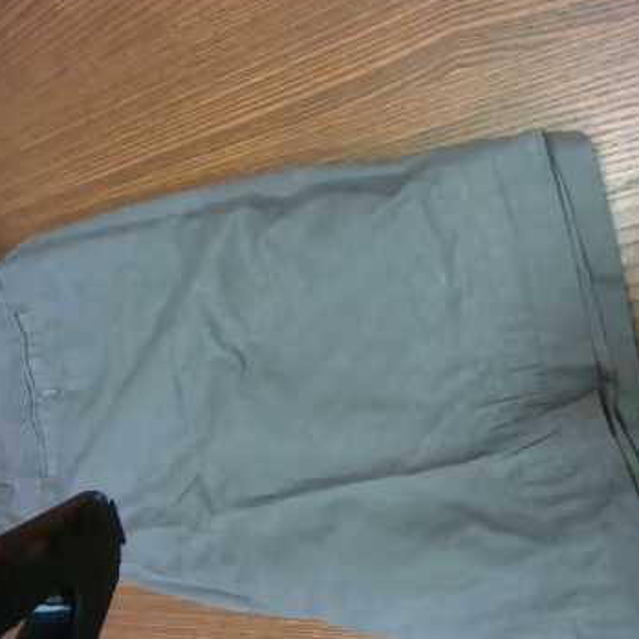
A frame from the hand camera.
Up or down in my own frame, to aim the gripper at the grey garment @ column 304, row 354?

down

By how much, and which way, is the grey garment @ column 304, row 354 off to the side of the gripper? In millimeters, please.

left by 59 millimeters

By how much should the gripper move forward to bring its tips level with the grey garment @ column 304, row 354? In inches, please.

approx. 10.1 inches

